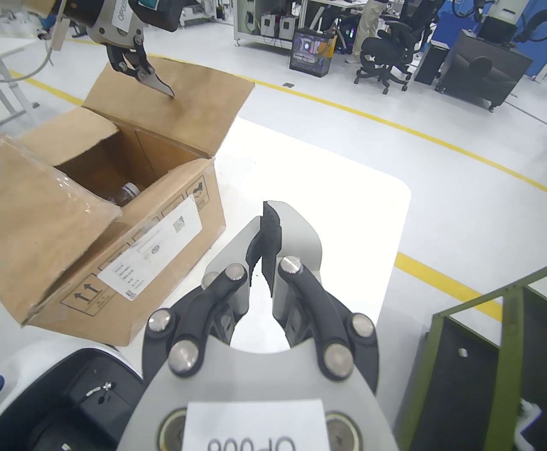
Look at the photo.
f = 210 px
(1) Tell me the distance from the viewpoint to point <432, 115>.
Solution: Approx. 2.09 m.
(2) What's the camera depth reading for point <264, 192>?
Solution: Approx. 0.45 m.
(3) Estimate depth: point <124, 61>.
Solution: Approx. 0.23 m.
